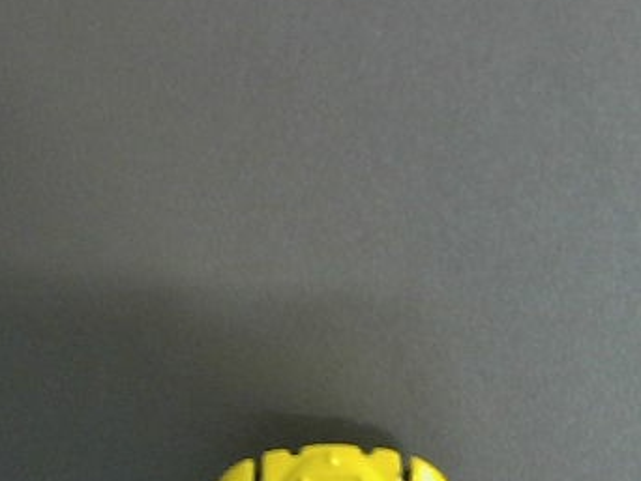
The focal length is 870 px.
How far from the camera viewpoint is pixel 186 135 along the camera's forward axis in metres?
0.139

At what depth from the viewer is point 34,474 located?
154 millimetres

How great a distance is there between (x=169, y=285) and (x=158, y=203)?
0.014 meters

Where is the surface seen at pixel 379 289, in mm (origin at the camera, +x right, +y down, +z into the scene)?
(10, 8, 148)

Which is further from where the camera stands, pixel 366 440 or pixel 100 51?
pixel 366 440

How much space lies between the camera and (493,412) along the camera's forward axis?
155 millimetres

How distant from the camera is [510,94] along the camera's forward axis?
14.1 centimetres

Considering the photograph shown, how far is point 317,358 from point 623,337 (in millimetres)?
52

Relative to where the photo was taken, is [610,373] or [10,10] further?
[610,373]

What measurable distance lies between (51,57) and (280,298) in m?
0.054

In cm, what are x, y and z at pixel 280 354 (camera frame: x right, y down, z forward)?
(-0.7, 2.0, 15.0)

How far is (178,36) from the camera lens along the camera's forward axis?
135 mm

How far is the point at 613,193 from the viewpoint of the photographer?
146 mm

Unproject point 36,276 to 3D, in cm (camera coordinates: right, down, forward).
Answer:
(-4.8, 0.6, 14.4)

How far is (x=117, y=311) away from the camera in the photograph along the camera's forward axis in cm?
14.7

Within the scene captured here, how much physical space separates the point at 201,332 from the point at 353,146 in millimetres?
41

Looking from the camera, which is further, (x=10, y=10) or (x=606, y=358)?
(x=606, y=358)

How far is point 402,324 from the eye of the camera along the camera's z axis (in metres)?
0.150

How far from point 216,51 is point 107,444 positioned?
0.072 m

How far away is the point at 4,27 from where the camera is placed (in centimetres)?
13.3
